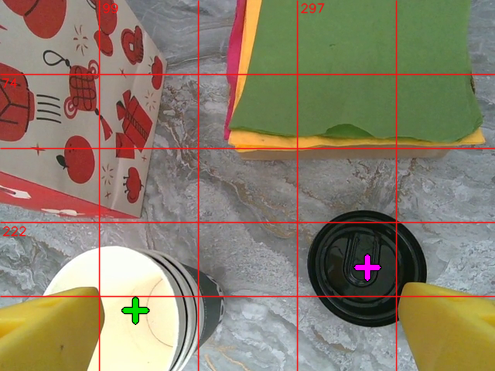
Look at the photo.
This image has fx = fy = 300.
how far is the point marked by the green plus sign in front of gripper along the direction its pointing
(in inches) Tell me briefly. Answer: Approx. 4.3 inches.
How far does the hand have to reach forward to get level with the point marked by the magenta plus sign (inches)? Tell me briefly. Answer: Approx. 5.2 inches.
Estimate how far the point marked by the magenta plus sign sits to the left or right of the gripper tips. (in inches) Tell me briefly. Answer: Roughly 4.0 inches right.
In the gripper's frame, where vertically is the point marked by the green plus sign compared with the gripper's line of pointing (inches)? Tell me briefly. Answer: Target offset 4.9 inches down.
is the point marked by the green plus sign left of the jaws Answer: yes
